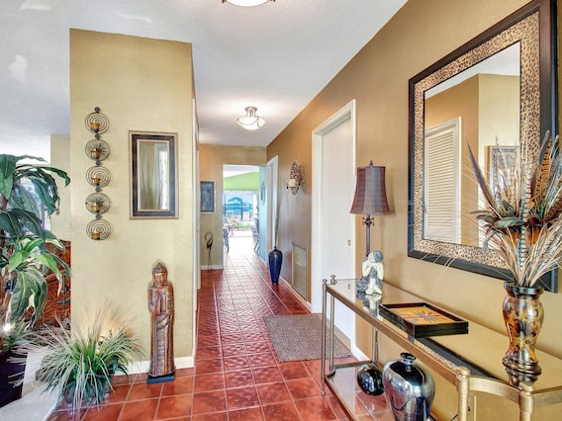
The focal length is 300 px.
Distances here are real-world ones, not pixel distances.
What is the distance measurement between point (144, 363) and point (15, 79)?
329 centimetres

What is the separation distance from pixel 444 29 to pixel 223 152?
5.33 meters

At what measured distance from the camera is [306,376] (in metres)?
2.36

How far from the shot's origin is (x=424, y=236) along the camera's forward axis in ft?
5.98

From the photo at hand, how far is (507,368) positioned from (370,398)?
1124mm

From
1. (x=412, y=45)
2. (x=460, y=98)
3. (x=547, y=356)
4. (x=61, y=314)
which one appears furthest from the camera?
(x=61, y=314)

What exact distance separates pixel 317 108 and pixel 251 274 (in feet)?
11.8

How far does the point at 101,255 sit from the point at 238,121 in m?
2.41

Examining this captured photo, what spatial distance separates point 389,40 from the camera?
2206mm

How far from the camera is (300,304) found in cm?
413

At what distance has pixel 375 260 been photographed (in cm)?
188

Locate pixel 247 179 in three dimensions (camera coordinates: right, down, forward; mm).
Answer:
(-1549, -1444, 13602)

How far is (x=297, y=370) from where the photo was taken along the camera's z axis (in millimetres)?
2450

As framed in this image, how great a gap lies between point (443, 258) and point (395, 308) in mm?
398

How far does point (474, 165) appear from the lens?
40.8 inches

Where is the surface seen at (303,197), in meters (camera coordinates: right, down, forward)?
(0.31, -0.19, 4.19)

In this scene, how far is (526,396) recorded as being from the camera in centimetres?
82

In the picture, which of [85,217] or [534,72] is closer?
[534,72]

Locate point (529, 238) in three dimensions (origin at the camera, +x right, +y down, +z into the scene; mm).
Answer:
(780, 88, 956)

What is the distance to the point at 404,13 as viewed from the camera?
2.02 meters

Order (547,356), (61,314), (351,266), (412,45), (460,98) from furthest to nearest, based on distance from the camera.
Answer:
(61,314)
(351,266)
(412,45)
(460,98)
(547,356)

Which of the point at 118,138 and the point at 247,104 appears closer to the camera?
the point at 118,138

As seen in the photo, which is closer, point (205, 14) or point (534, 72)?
point (534, 72)
